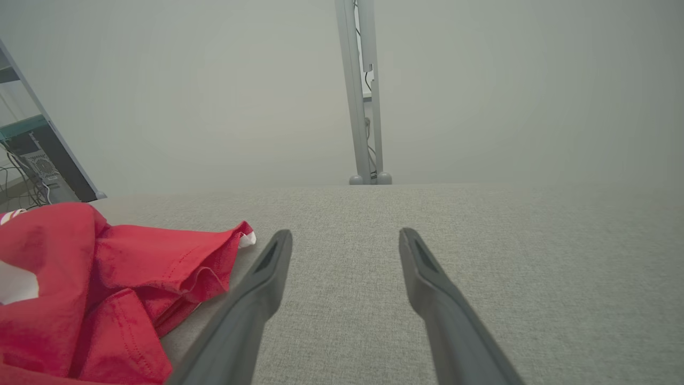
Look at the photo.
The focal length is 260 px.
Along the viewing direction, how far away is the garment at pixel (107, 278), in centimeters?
19.0 cm
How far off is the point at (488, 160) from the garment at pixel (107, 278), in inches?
27.7 in
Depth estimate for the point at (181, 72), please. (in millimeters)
638 mm
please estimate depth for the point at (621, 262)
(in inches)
8.3 in
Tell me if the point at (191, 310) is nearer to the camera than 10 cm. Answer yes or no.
no
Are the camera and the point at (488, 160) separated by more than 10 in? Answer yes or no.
yes
